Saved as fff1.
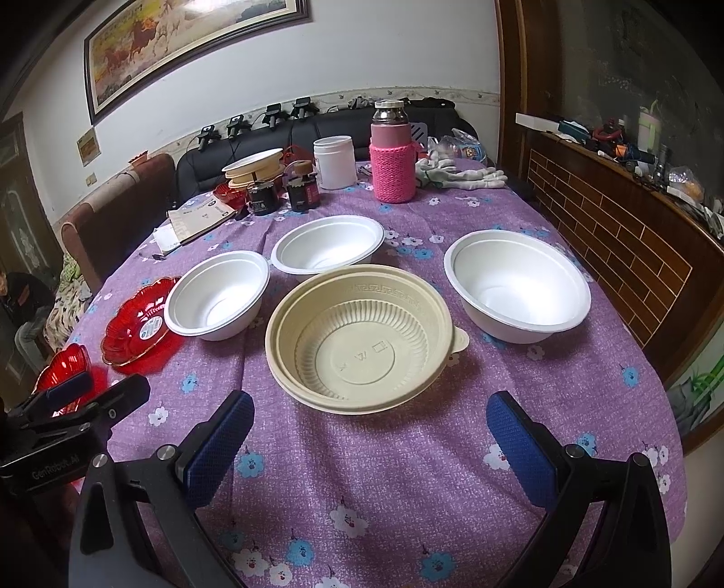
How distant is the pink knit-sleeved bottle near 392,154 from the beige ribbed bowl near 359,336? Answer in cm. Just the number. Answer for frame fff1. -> 31.5
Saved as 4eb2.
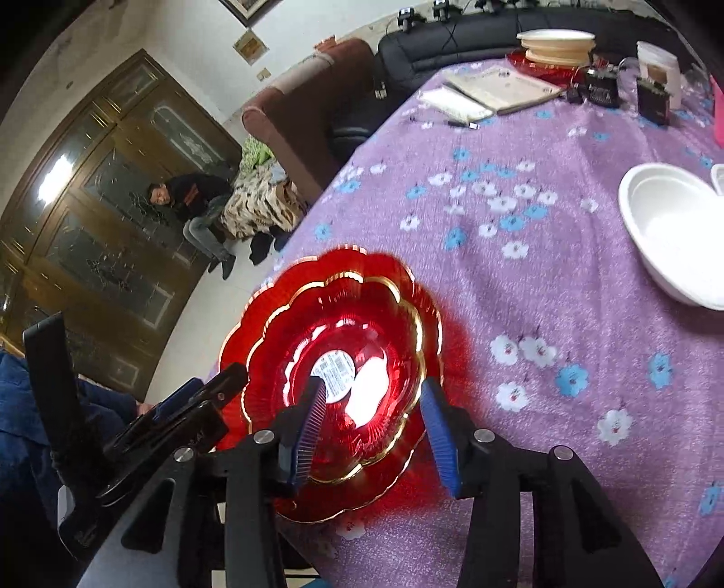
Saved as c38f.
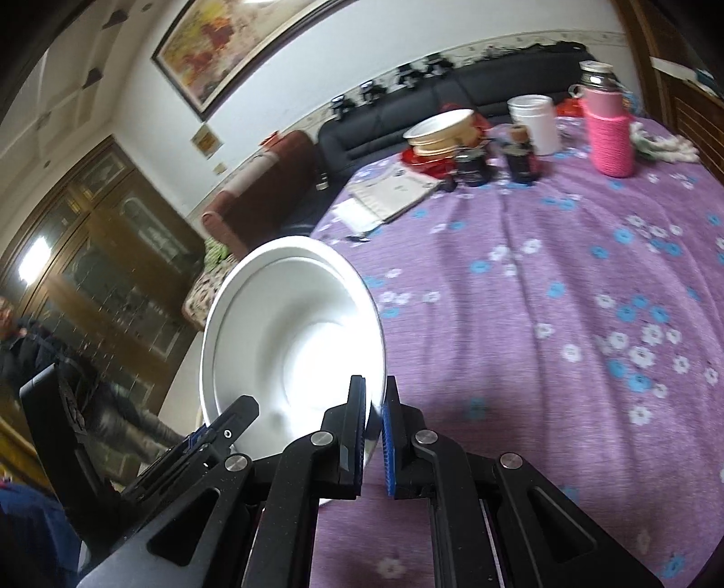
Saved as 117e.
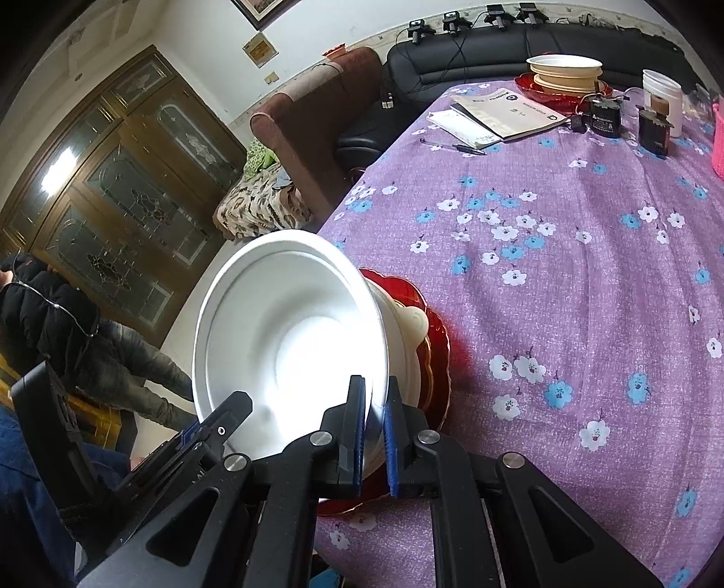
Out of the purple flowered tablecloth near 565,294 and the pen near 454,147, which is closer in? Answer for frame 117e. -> purple flowered tablecloth
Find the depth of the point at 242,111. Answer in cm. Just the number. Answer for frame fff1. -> 129.9
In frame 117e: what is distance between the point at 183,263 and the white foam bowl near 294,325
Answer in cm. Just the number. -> 304.7
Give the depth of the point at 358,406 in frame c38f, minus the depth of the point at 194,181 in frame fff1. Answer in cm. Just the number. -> -124.2
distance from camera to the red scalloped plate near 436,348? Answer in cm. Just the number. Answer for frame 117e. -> 17.9
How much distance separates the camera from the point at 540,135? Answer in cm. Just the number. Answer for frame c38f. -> 35.4
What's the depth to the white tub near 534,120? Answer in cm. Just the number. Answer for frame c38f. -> 33.7
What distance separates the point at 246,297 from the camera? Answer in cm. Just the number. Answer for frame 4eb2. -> 186.9
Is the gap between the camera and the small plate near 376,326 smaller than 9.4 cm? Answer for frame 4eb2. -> no
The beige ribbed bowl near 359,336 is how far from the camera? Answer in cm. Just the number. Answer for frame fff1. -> 26.3
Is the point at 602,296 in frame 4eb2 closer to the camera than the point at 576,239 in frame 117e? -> yes
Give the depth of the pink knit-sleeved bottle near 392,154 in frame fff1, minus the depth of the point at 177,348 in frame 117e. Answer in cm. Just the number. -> -172.8
